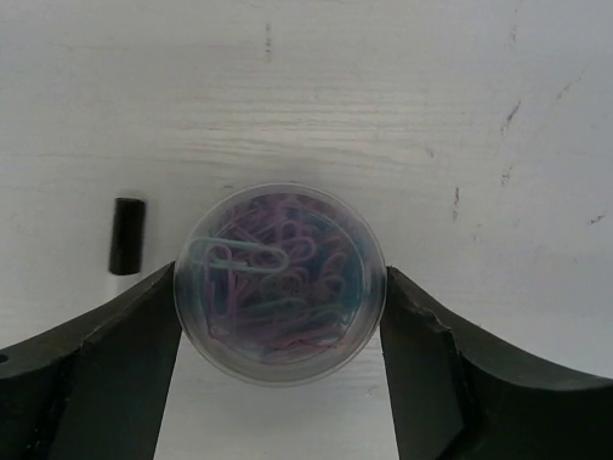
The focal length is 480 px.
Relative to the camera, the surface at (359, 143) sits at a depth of 7.9 inches.
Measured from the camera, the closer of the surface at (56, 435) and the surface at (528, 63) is the surface at (56, 435).
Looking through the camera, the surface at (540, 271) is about 8.3 inches away.
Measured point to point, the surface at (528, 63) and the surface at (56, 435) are 8.4 inches apart.
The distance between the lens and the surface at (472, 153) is 8.0 inches.
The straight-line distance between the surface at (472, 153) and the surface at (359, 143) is 1.9 inches.
